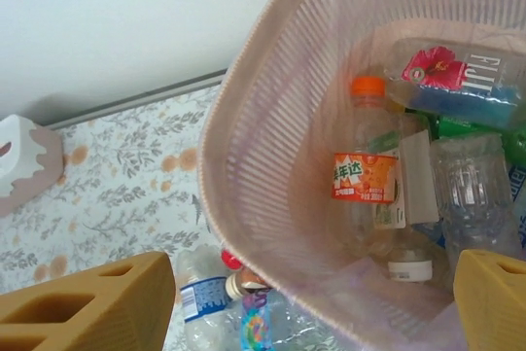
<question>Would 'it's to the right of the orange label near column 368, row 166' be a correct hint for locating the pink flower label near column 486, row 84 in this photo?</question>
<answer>yes</answer>
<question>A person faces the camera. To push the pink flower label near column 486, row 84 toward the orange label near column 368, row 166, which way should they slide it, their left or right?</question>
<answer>right</answer>
